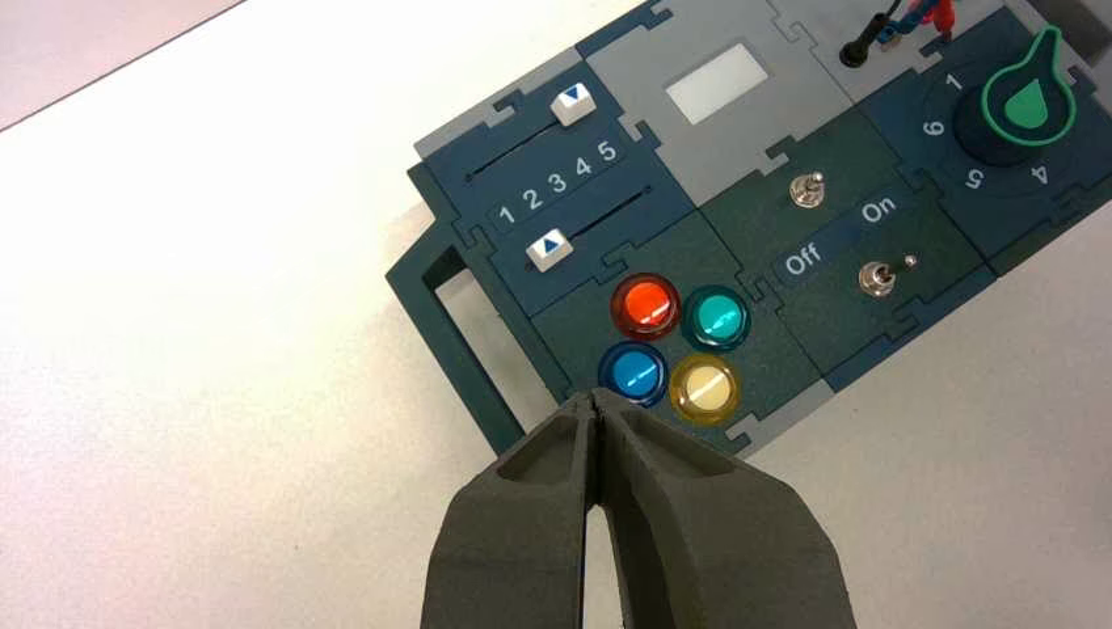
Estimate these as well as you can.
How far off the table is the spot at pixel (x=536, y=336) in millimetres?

86mm

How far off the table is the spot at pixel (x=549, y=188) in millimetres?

86mm

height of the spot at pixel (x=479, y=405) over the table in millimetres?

86mm

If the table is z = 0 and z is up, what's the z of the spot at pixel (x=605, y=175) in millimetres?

86mm

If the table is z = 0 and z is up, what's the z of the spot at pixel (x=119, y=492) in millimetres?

0mm

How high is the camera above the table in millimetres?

358mm

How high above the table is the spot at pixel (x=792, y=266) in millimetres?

87mm

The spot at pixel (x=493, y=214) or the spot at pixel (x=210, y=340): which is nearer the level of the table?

The spot at pixel (x=210, y=340)

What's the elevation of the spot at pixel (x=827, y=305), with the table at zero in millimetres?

87mm

